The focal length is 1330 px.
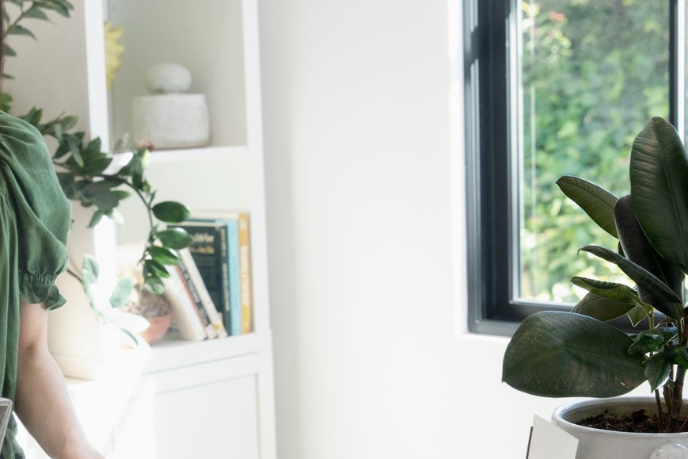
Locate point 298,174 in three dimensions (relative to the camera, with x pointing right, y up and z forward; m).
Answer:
(-0.11, 0.13, 3.14)

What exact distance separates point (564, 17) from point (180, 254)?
3.12ft

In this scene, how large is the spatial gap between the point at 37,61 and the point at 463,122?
0.92m

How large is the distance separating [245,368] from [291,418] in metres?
0.38

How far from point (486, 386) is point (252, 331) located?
0.52m

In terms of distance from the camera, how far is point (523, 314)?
2.91m

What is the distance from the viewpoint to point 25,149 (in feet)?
5.33

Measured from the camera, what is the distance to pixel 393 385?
3.02 meters

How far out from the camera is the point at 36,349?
1.63 meters

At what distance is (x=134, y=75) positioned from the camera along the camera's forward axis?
3.11 m

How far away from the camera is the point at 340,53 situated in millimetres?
3019

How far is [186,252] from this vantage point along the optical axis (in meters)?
2.85

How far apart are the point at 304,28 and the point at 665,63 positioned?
32.4 inches

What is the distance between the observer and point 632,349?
1189 mm

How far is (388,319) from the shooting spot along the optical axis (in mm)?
3016

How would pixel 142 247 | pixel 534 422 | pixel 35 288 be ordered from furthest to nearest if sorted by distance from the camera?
pixel 142 247 > pixel 35 288 > pixel 534 422

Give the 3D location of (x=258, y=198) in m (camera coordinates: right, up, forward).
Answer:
(-0.19, 0.07, 2.94)

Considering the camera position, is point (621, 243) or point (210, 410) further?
point (210, 410)

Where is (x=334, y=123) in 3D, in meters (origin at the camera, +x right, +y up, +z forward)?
(-0.02, 0.24, 3.05)

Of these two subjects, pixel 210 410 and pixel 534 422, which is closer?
pixel 534 422

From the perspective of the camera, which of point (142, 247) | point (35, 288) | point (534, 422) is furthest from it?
point (142, 247)

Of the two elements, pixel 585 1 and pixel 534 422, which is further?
pixel 585 1

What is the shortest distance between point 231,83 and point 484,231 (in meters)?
0.65
